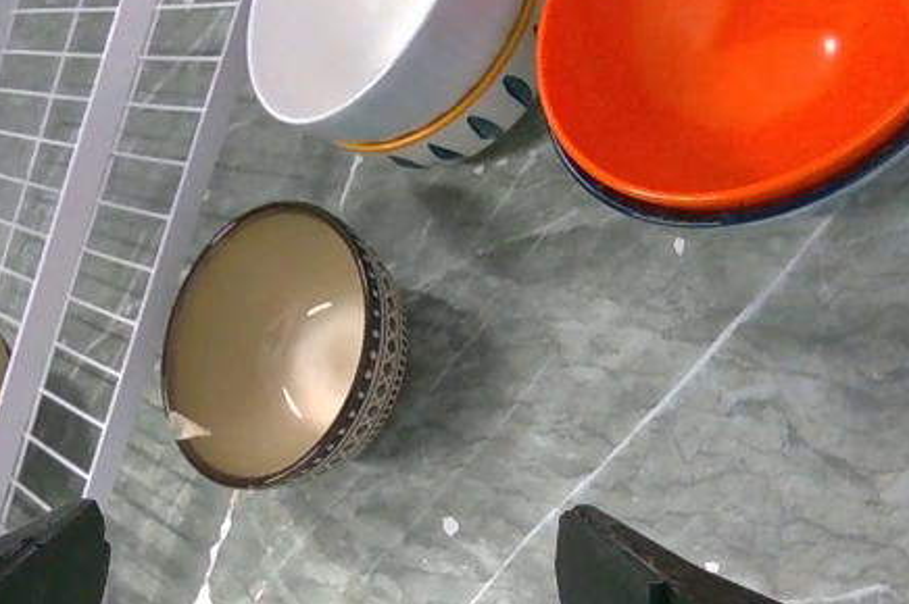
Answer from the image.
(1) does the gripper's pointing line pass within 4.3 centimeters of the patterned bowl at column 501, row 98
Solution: no
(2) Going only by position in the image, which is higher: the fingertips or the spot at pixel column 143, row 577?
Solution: the fingertips
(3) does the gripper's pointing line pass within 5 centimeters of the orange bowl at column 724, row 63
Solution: no
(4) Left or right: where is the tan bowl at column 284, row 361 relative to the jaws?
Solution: left
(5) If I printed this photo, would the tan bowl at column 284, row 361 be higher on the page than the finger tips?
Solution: yes
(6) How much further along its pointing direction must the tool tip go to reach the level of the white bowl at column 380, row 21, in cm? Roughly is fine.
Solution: 21 centimeters
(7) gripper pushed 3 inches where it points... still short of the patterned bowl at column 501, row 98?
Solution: yes
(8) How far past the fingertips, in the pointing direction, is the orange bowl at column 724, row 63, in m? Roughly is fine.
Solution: 0.15 meters
